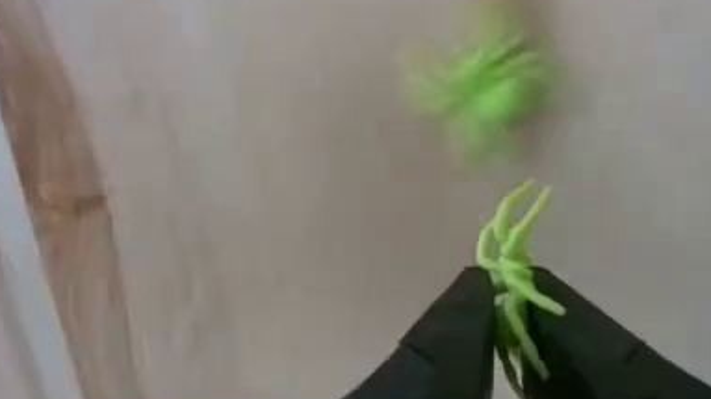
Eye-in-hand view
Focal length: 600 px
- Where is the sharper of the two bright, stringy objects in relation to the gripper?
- Between the gripper's jaws
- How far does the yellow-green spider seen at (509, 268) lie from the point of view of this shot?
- 10.2 centimetres.
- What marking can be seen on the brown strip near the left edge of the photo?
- It has a wood grain look with a darker, knot-like mark.
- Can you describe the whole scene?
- A black gripper holds a yellow-green object with thin, leg-like strands. Another bright green object with similar strands appears blurred on the pale surface beyond it. A brown wood-look strip and a pale band run along the left side.
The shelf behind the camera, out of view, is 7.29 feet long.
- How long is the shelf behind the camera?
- 7.29 feet
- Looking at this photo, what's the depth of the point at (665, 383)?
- 6.1 centimetres.
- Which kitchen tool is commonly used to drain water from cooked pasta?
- A colander
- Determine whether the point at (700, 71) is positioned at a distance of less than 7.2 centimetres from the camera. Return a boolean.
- False
